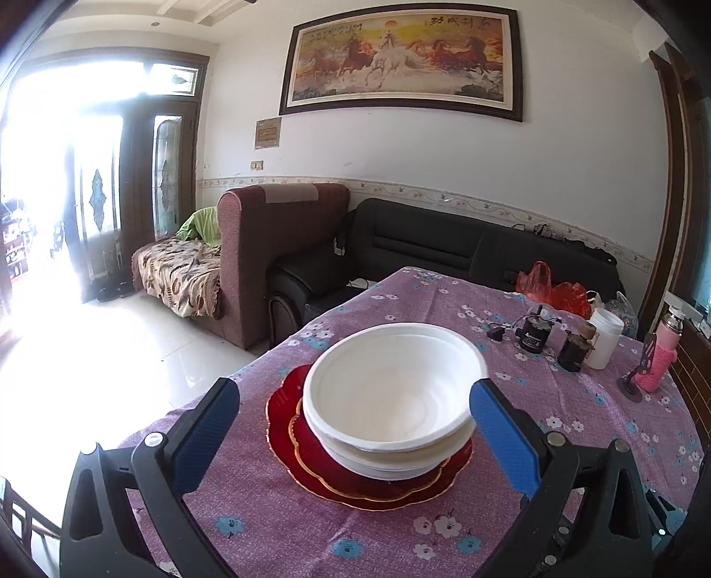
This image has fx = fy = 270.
The camera sees the surface at (334, 158) at a depth of 1.91 m.
Of the surface at (343, 66) and the surface at (333, 470), the more distant from the viewpoint is the surface at (343, 66).
Of the surface at (482, 399) and the surface at (381, 135), the one sitting further away is the surface at (381, 135).
The surface at (429, 263) lies at roughly 1.52 m from the camera.
